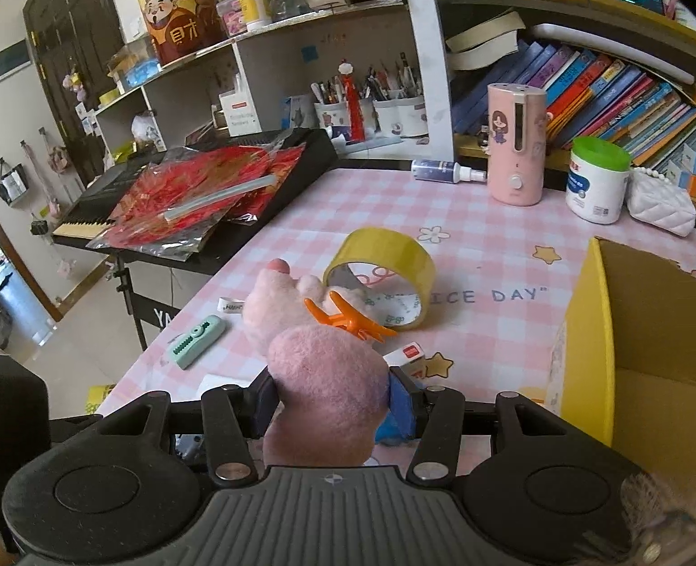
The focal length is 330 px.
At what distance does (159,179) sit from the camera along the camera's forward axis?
2.017ft

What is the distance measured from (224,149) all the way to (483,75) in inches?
21.09

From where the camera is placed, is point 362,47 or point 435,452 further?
point 362,47

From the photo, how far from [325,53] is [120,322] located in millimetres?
1766

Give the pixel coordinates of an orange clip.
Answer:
(343, 316)

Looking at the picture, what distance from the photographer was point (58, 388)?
132.2cm

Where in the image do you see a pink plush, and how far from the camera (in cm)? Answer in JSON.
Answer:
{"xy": [329, 391], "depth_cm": 11.3}

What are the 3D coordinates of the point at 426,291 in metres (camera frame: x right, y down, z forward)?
(0.064, 0.006, 0.270)

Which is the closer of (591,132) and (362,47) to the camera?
(591,132)

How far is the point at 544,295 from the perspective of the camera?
0.306 m

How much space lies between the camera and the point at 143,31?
0.853 m

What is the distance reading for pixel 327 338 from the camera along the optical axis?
4.98 inches

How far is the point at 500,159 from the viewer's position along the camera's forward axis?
413 mm

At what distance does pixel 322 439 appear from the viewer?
4.32 inches

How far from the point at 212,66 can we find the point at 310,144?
67.8cm

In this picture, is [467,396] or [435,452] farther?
[467,396]

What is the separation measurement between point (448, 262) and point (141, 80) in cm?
104.3

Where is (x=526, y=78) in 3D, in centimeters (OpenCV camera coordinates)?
(31.2, -35.1, 44.1)

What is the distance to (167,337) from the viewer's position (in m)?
0.352
